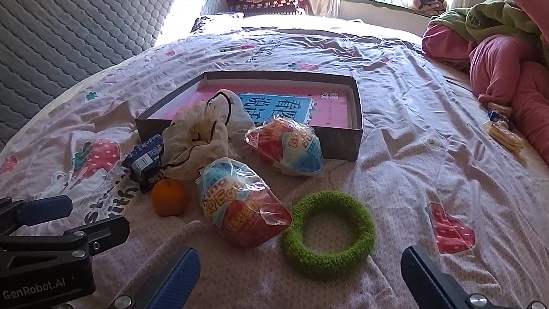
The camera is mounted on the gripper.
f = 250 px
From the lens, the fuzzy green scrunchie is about 161 mm away.
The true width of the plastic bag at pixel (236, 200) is 48 mm.
